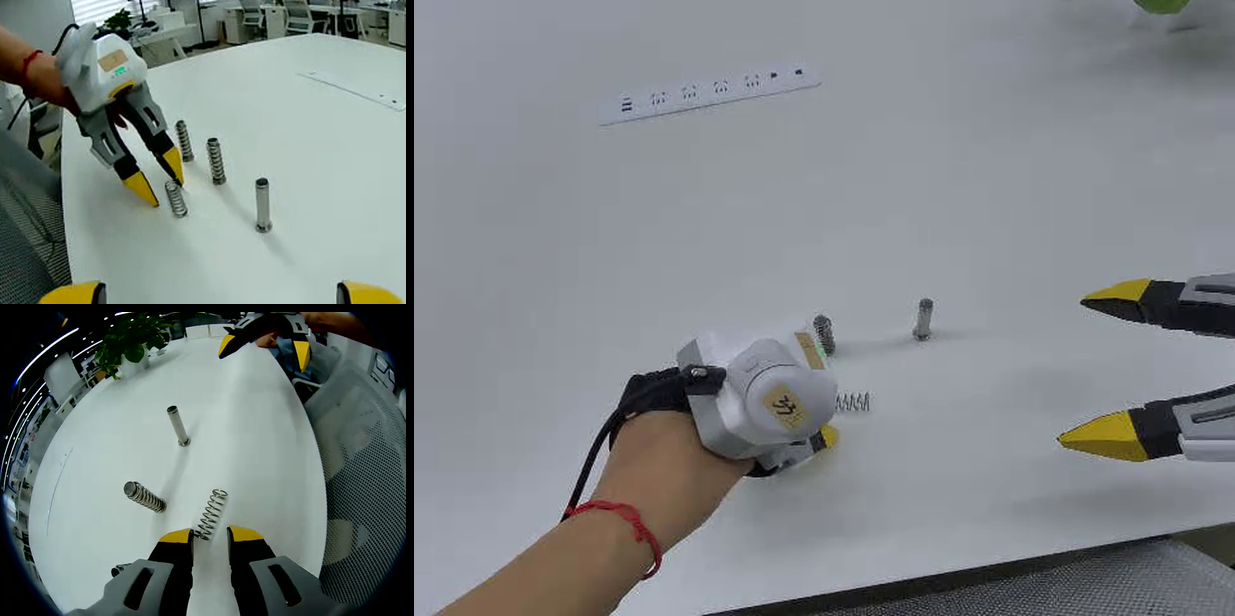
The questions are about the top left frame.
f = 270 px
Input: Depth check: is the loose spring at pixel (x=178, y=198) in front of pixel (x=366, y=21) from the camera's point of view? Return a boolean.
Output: True
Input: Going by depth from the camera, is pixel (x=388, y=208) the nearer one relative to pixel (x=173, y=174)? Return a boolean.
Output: True
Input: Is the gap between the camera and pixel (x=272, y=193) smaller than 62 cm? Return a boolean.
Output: True
